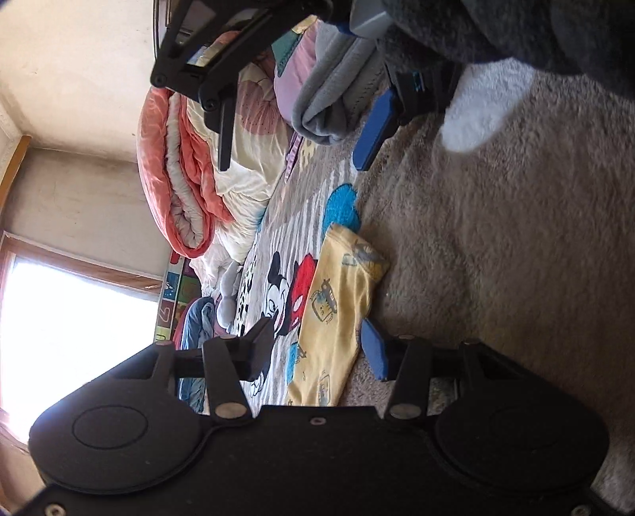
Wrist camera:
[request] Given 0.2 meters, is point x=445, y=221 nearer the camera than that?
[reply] yes
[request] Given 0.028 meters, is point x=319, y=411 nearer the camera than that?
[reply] no
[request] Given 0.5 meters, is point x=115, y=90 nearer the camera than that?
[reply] no
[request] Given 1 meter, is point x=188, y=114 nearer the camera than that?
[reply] yes
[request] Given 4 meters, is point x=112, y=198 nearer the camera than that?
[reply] yes
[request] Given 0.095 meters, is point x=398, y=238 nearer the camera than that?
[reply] no
